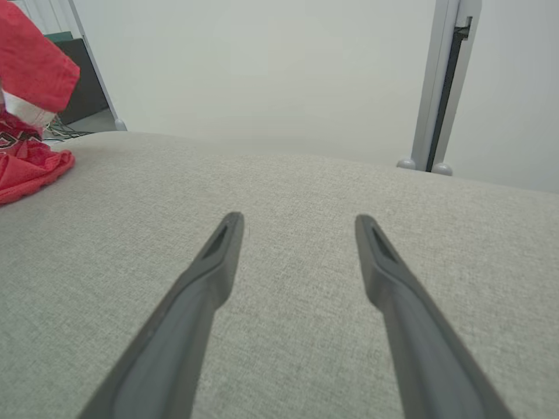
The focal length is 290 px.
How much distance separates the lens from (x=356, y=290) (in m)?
0.18

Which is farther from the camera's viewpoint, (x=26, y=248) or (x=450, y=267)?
(x=26, y=248)

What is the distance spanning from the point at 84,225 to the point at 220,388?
0.21 metres

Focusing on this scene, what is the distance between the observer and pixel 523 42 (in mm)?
387

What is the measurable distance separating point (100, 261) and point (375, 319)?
20.5 centimetres

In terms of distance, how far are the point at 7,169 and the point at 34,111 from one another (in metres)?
0.07

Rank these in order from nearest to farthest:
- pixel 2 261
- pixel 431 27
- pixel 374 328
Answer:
pixel 374 328
pixel 2 261
pixel 431 27

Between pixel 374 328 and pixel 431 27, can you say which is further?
pixel 431 27

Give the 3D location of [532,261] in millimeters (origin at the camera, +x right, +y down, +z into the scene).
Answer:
(175, 36, 179)

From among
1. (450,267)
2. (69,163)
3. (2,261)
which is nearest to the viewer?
(450,267)

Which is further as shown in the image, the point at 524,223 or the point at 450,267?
the point at 524,223

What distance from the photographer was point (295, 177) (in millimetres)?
315

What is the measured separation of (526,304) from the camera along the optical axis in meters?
0.15

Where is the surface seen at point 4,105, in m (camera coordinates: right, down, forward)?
(-0.297, -0.113, 0.318)

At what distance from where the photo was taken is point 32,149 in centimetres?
35.7

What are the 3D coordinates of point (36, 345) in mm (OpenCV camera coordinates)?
(-145, 82, 177)

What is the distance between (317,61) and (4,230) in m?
0.55

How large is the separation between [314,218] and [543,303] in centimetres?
16.3

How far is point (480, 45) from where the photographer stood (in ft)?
1.37

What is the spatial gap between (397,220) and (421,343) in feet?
0.59

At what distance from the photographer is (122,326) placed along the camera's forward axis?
0.18 m

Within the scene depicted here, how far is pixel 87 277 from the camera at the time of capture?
0.706ft

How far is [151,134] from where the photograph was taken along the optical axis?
527 millimetres
